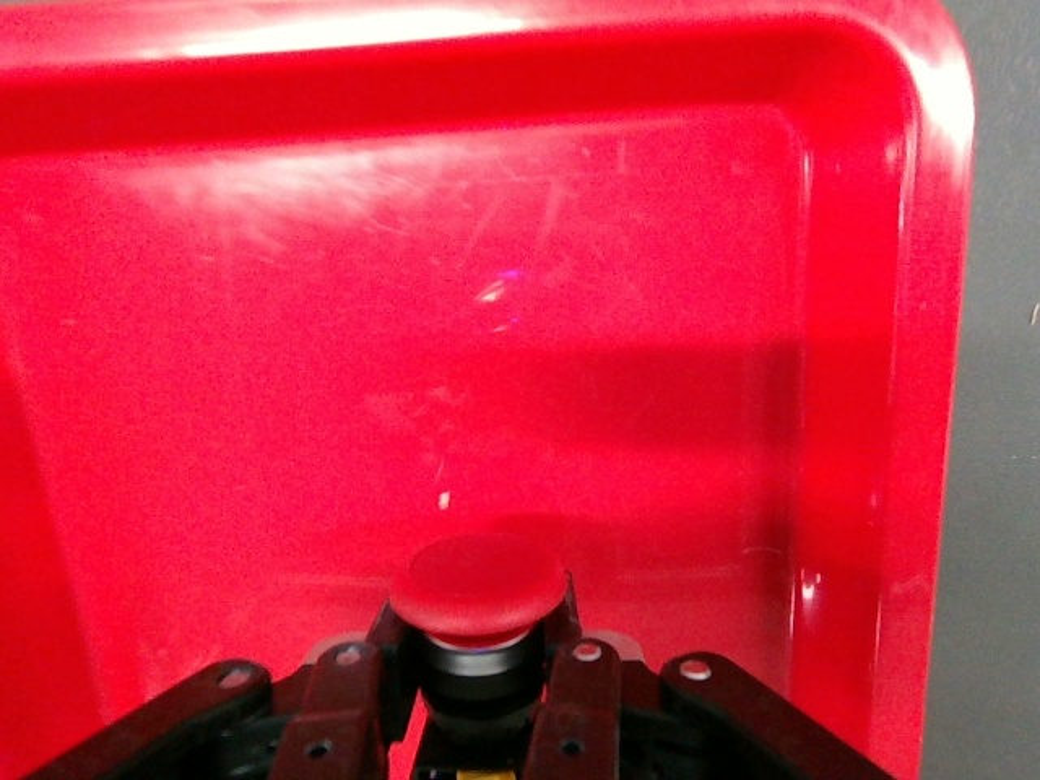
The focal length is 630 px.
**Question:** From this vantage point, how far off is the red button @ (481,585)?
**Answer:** Somewhere near 134 millimetres.

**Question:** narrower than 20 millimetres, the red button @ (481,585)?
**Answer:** No.

